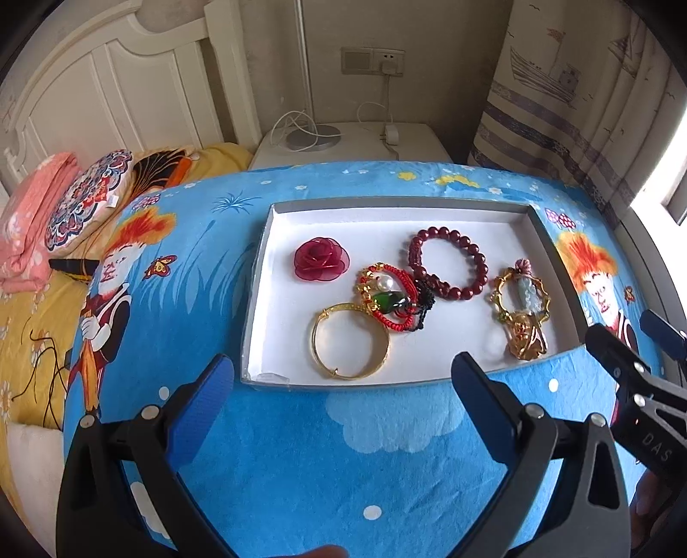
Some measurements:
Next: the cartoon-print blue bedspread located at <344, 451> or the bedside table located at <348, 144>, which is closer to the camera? The cartoon-print blue bedspread, by the look of it.
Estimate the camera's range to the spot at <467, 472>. Estimated at 14.0 centimetres.
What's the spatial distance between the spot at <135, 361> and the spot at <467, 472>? Straight line: 30.2 centimetres.
